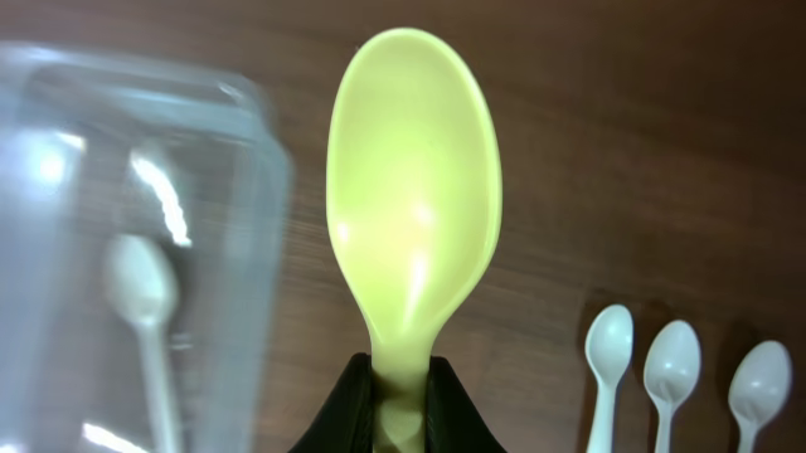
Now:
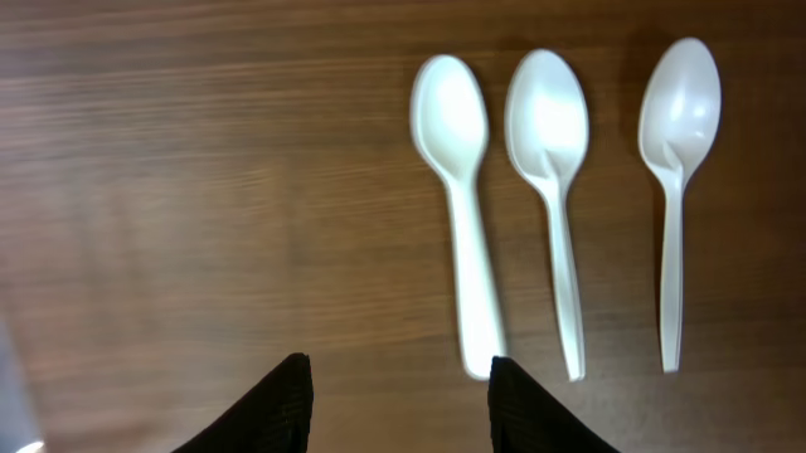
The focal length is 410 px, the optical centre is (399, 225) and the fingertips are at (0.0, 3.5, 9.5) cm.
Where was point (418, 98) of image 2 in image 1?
[594, 326]
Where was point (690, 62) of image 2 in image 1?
[773, 358]
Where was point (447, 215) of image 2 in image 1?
[593, 405]
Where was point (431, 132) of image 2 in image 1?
[597, 349]
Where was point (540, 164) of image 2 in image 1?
[660, 389]
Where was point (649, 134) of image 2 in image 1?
[737, 392]
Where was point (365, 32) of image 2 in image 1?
[568, 271]
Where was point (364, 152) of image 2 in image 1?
[545, 345]
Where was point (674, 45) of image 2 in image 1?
[764, 342]
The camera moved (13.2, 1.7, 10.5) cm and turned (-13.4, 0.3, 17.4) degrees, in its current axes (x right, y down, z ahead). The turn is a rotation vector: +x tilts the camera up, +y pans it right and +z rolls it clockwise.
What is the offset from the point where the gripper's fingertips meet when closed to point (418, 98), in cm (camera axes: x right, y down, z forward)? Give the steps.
Same point in image 1: (594, 326)
Lens distortion: small
Corrected for the turn = (594, 326) rotated by (13.4, -0.3, -17.4) degrees = (596, 168)
Disparity in x = 596 − 418 = 178 px
Pixels from centre = 596 − 399 = 197 px
Depth = (focal length × move right − pixels from centre × move ahead) / disparity = (410 × 13.2 − 197 × 10.5) / 178 = (5412 − 2068.5) / 178 = 3343.5 / 178 = 18.8 cm
Right of the camera = (x − centre x) × depth / focal length = (418 − 399) × 18.8 / 410 = 0.9 cm
Down from the camera = (y − centre y) × depth / focal length = (98 − 225) × 18.8 / 410 = -5.8 cm
Offset = (right, down, depth) − fingertips = (0.9, -5.8, 18.8) − (0.0, 3.5, 9.5) = (0.9, -9.3, 9.3) cm
Between the fingers? no
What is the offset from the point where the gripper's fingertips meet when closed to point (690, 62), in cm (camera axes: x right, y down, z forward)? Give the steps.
Same point in image 1: (773, 358)
Lens distortion: small
Corrected for the turn = (773, 358) rotated by (13.4, -0.3, -17.4) degrees = (771, 146)
Disparity in y = 146 − 62 = 84 px
Pixels from centre = 146 − 225 = -79 px
Depth = (focal length × move down − pixels from centre × move ahead) / disparity = (410 × 1.7 − (-79) × 10.5) / 84 = (697 − (-829.5)) / 84 = 1526.5 / 84 = 18.2 cm
Right of the camera ≈ 13.1 cm
Down from the camera ≈ -7.3 cm
Offset = (right, down, depth) − fingertips = (13.1, -7.3, 18.2) − (0.0, 3.5, 9.5) = (13.1, -10.8, 8.7) cm
Between the fingers? no
